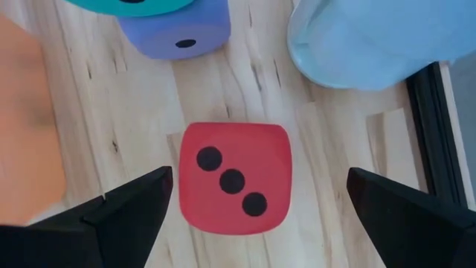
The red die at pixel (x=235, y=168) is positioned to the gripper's left.
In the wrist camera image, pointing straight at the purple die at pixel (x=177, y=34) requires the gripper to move up.
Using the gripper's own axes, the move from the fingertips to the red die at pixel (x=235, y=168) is 1.3 cm to the left, 2.2 cm down and 4.9 cm forward.
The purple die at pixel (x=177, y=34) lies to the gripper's left.
